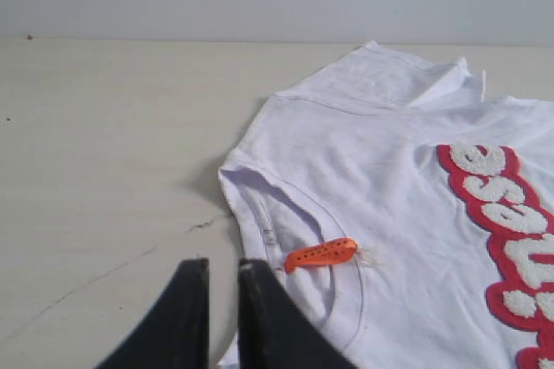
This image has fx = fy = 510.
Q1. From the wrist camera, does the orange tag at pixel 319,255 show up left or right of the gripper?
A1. right

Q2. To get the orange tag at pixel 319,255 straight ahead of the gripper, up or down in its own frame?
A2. down

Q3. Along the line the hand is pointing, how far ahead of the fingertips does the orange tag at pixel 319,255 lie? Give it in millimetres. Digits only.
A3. 200

